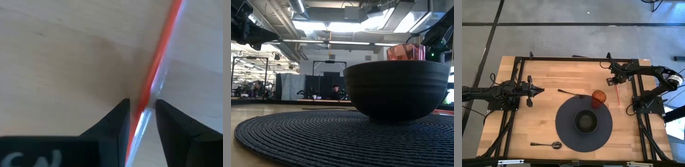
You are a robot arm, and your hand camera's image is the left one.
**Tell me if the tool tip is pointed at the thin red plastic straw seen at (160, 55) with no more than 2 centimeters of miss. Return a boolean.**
false

